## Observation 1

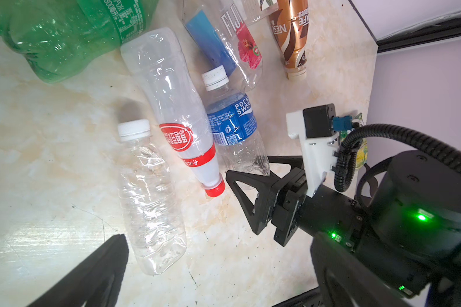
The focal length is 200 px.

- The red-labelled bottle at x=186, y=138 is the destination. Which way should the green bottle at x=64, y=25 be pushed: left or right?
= right
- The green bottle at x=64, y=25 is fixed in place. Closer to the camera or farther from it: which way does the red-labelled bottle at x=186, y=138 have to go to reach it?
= closer
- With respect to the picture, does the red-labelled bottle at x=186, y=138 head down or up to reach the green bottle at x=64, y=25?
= up
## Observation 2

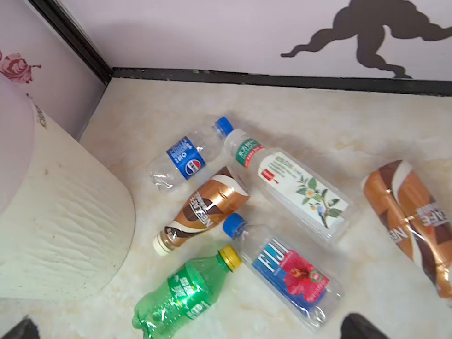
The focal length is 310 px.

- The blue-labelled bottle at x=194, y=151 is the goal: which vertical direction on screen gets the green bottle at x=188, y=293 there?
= up
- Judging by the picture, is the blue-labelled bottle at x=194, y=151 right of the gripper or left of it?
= right
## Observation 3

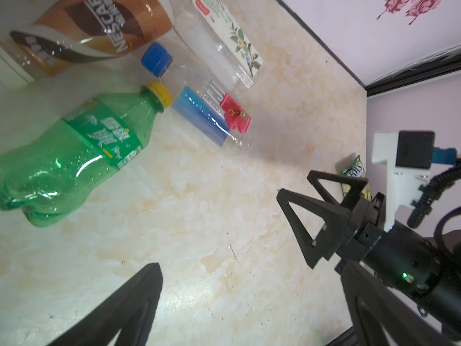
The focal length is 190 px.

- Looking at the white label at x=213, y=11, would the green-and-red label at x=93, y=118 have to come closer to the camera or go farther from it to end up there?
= farther
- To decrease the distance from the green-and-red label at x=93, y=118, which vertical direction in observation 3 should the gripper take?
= up
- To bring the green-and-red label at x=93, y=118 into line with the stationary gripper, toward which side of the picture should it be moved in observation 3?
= right
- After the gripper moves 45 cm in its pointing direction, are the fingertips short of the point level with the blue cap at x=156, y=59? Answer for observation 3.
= No
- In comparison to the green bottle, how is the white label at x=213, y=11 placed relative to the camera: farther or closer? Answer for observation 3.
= farther
